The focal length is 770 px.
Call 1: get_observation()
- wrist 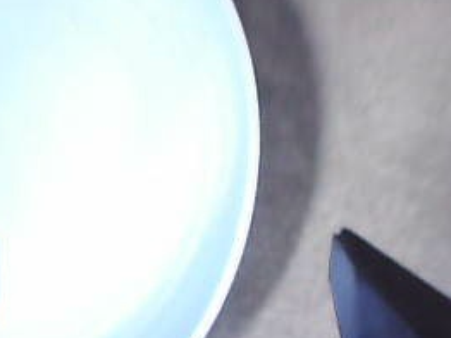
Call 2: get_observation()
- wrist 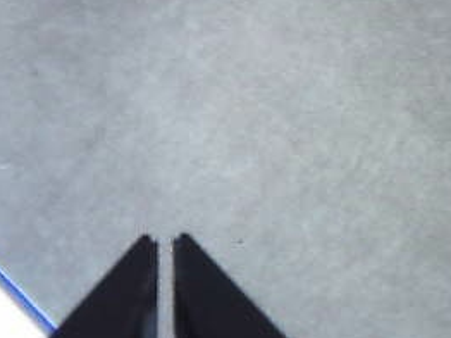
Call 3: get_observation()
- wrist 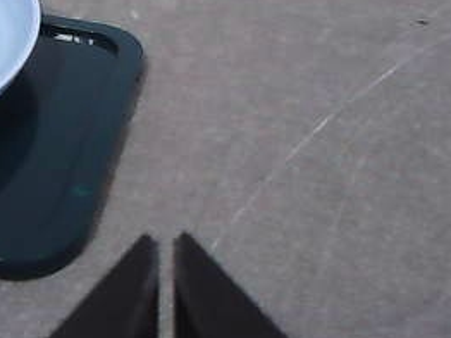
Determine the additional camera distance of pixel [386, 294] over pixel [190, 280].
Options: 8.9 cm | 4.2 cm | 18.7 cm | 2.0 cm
18.7 cm
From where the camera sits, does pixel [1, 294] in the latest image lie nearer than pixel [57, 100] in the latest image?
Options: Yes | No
Yes
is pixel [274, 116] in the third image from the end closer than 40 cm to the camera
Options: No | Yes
Yes
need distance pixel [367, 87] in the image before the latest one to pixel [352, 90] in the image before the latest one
0.7 cm
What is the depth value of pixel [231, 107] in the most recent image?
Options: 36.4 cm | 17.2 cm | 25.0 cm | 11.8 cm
36.4 cm
